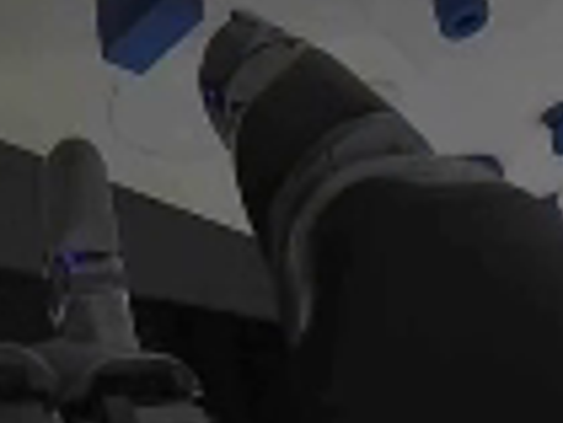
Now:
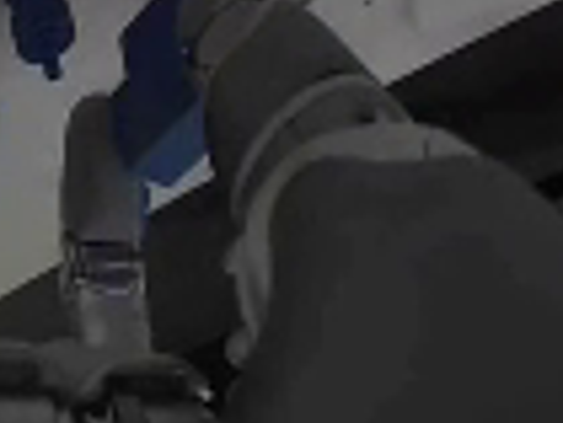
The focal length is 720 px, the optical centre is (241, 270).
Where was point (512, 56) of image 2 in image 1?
out of view
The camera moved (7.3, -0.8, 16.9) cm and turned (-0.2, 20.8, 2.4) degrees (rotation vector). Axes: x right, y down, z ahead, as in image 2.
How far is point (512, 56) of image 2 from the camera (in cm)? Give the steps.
In image 1: out of view, so can't triangulate
Depth by eye ≈ 32.5 cm
